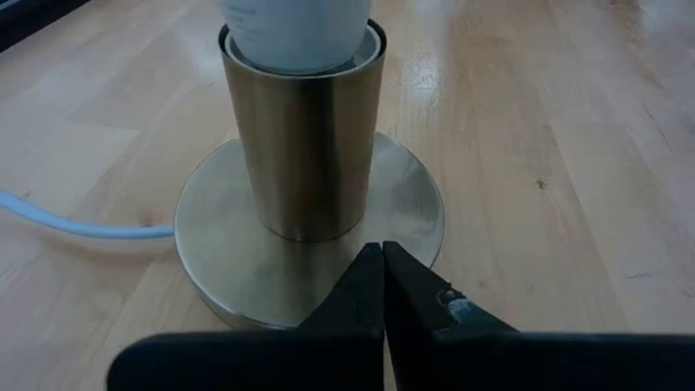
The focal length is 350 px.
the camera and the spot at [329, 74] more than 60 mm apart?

yep

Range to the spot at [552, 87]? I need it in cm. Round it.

23 cm

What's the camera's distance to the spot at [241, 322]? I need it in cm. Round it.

11 cm

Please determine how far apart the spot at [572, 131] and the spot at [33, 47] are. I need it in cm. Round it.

34 cm

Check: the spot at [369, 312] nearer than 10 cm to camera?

yep

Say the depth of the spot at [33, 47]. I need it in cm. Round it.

22 cm

